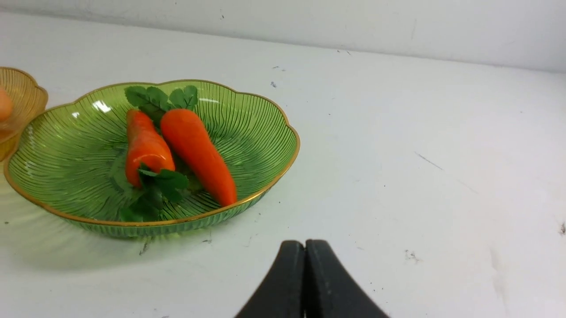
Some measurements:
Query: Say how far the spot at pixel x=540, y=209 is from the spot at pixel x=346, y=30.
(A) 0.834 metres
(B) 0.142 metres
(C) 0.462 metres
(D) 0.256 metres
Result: C
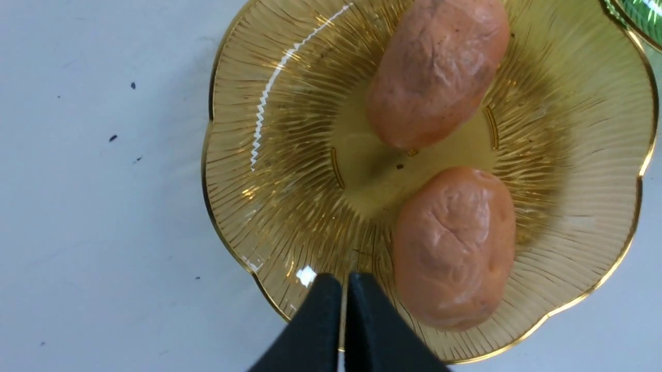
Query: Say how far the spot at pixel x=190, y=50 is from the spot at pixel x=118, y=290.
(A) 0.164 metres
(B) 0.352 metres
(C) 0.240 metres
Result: A
